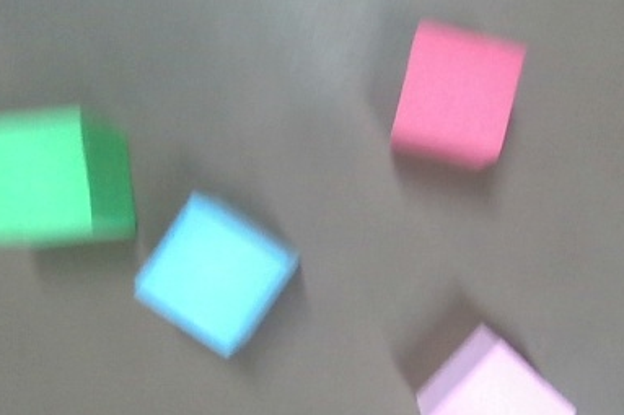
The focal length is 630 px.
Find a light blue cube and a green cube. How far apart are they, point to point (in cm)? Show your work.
Light blue cube: pixel (217, 272), depth ≈ 33.6 cm
Green cube: pixel (46, 174), depth ≈ 33.0 cm
Gap in the image plane ≈ 10.3 cm
Depth gap = 33.6 − 33.0 = 0.6 cm
Straight-line distance = √(gap in the image plane² + depth gap²) = √(10.3² + 0.6²) = 10.3 cm
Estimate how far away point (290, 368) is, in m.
0.40
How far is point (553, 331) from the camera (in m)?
0.41
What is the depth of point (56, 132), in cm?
33.0
